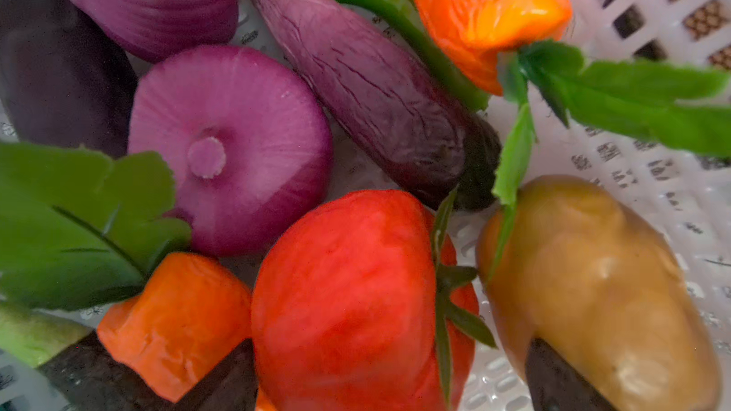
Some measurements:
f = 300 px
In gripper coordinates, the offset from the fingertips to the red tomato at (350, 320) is 1.0 centimetres left, 2.8 centimetres up and 1.1 centimetres back.
